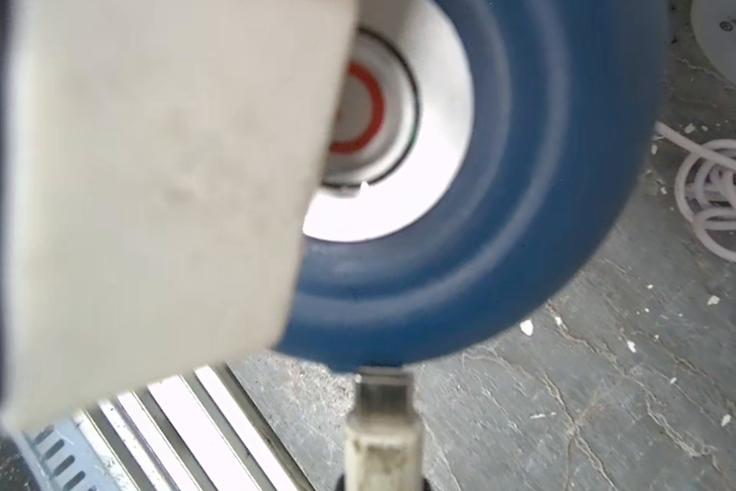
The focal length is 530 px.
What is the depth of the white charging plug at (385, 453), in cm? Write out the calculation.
Real size ≈ 1.1 cm
Edge pixels: (343, 453), (423, 453)
Apparent size = 423 − 343 = 80 px
Distance from the camera = focal length × real size / apparent size = 530 × 1.1 / 80 = 7.3 cm
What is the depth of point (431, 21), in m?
0.057
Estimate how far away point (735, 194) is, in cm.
25.3
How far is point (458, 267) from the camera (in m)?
0.065
